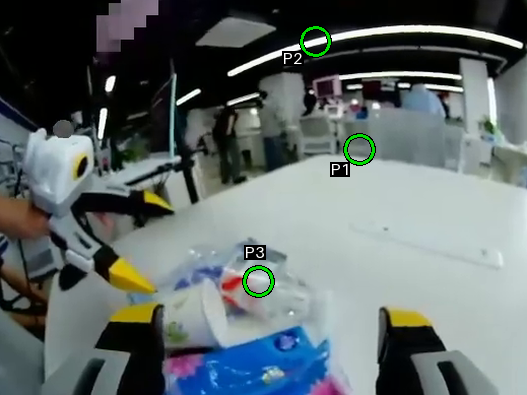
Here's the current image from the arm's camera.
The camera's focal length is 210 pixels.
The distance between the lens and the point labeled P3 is 199 millimeters.
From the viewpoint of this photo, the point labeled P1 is 2393 millimeters away.
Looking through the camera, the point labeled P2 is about 3183 millimeters away.
